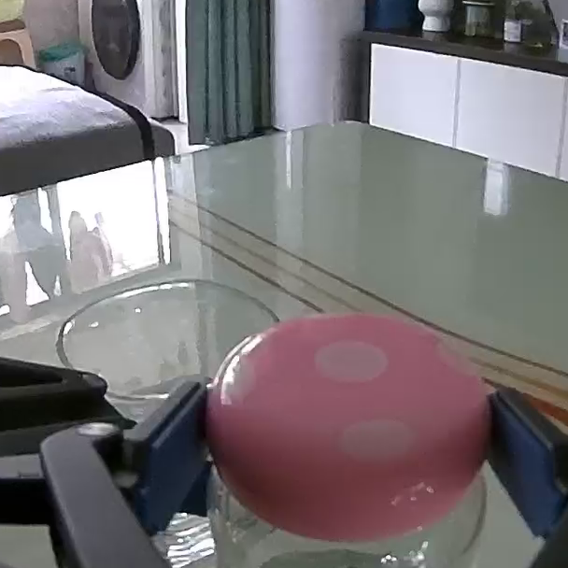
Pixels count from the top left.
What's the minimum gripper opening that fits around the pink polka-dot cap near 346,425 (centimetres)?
5.0 centimetres
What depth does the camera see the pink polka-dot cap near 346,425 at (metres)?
0.113 metres
